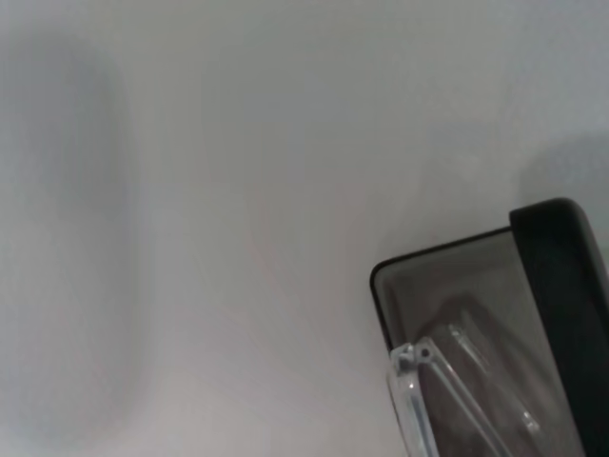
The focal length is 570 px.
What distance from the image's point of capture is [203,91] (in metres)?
0.254

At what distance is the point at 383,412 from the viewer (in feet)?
0.767

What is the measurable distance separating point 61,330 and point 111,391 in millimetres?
34

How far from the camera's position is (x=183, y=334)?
0.242 meters

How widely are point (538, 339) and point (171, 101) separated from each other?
182mm

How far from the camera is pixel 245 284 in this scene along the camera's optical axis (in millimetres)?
243

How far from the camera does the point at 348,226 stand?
24.3cm

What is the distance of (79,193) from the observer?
25.1 centimetres

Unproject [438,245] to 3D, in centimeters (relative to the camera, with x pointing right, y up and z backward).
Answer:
(5.3, -0.6, -23.9)

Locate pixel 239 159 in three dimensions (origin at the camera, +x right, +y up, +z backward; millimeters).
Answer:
(-31, 31, -249)

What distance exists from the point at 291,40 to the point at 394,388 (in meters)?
0.155

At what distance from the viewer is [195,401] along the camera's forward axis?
0.784ft

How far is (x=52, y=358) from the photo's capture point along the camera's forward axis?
0.800 ft

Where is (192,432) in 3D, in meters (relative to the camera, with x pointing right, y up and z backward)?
(-0.048, -0.083, -0.238)

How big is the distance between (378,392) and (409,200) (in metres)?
0.080

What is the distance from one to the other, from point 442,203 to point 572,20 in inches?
3.78

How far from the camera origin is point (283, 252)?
0.799 feet

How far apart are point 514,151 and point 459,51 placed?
4.9 cm
